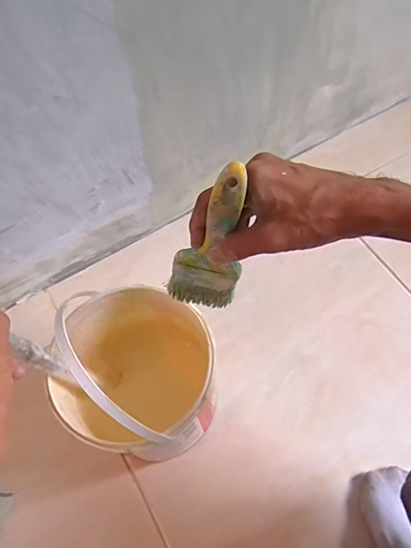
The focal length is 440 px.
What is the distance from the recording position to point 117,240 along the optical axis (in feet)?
2.463

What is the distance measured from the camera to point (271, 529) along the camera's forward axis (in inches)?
21.68

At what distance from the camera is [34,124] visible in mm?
503

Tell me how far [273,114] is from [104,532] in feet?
2.182

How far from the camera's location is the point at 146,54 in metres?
0.502

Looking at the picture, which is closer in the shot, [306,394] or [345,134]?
[306,394]

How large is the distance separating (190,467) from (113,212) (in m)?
0.397

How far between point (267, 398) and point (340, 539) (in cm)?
19.1

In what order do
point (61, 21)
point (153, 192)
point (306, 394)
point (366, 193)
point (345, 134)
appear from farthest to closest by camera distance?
point (345, 134) → point (153, 192) → point (306, 394) → point (61, 21) → point (366, 193)

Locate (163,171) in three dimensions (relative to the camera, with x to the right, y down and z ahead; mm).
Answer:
(-66, -161, 682)

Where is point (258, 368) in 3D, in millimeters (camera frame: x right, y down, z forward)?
(80, 142, 657)

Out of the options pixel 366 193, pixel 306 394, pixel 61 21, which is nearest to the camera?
pixel 366 193

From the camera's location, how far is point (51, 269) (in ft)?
2.351

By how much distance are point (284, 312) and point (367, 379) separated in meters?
0.157

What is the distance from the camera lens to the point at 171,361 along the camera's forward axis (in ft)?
1.968

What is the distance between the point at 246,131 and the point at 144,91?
22.6 centimetres

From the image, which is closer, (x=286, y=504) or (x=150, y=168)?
(x=286, y=504)

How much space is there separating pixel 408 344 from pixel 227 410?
0.948 feet

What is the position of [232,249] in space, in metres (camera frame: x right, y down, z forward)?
(0.021, -0.019, 0.338)

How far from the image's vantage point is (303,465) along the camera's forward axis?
58.6 cm

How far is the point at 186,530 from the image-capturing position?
1.838 ft

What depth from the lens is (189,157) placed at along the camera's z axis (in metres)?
0.689

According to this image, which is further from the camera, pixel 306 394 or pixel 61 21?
pixel 306 394
